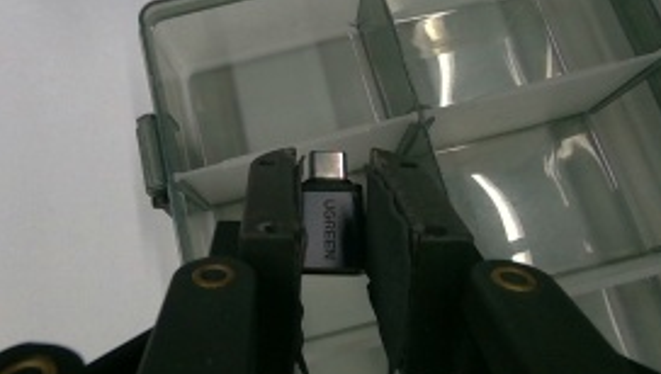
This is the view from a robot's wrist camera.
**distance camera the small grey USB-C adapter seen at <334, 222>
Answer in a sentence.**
The small grey USB-C adapter seen at <334, 222> sits 91 millimeters from the camera.

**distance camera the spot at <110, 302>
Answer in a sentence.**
The spot at <110, 302> sits 162 millimeters from the camera.

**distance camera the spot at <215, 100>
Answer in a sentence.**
The spot at <215, 100> sits 175 millimeters from the camera.

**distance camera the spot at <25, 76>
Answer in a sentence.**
The spot at <25, 76> sits 176 millimeters from the camera.

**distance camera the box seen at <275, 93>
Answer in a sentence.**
The box seen at <275, 93> sits 176 millimeters from the camera.

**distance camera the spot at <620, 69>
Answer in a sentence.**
The spot at <620, 69> sits 138 millimeters from the camera.

